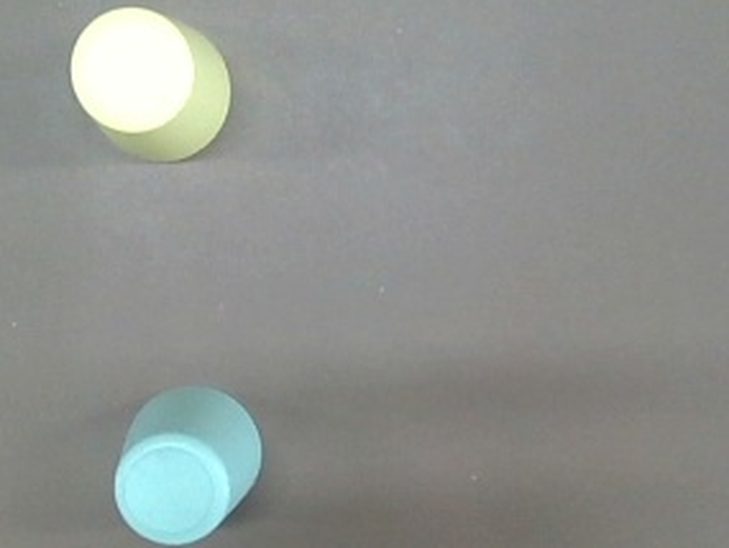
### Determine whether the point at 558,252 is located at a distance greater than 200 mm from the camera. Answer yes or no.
Yes

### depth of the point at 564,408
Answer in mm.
558 mm

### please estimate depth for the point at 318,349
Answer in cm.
55.2 cm

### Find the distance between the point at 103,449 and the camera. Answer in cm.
55.2 cm

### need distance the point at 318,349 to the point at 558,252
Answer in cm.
14.3 cm

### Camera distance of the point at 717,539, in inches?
22.2 in

